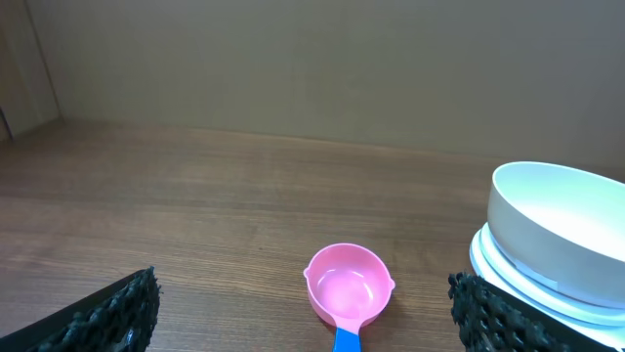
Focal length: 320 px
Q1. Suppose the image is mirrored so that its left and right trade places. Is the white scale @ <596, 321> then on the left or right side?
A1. left

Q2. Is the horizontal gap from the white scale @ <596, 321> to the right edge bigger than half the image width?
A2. no

